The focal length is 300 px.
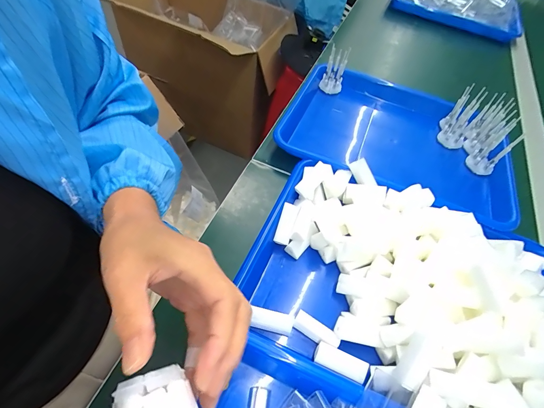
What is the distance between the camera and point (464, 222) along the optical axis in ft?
1.06

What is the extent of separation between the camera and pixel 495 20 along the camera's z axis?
80.5 centimetres

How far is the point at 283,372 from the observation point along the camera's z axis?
0.26 meters

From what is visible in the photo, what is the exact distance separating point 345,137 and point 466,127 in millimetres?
193

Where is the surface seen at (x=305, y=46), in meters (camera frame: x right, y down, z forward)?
(0.128, -0.606, 1.166)

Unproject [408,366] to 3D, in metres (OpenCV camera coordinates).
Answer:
(0.115, 0.138, 0.256)

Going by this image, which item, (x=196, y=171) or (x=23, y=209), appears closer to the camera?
(x=23, y=209)

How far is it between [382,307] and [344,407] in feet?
0.32

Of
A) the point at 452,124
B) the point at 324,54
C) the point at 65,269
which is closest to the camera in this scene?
the point at 65,269

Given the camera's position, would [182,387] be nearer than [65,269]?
Yes

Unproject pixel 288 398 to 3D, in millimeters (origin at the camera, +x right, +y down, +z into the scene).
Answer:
(14, 166, 259)

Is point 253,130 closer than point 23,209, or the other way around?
point 23,209

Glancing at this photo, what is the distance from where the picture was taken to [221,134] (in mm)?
1397

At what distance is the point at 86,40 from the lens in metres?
0.23

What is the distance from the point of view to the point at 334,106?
0.53 m

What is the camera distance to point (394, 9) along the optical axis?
31.78 inches

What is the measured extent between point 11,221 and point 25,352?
13.0 centimetres

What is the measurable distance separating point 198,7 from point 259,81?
515 millimetres

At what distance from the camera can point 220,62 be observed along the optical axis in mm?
1182

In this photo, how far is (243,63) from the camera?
1.12m

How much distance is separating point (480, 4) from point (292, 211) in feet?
2.72

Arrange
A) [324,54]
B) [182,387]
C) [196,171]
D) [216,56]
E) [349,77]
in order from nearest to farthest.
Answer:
[182,387] → [349,77] → [324,54] → [196,171] → [216,56]

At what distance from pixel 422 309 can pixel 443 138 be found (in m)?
0.32
